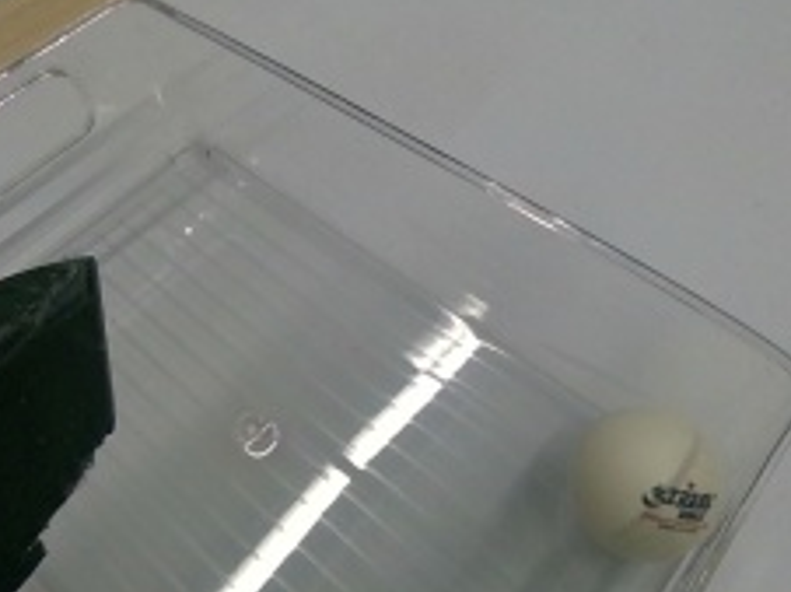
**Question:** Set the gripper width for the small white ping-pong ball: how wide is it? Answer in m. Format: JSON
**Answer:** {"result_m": 0.036}

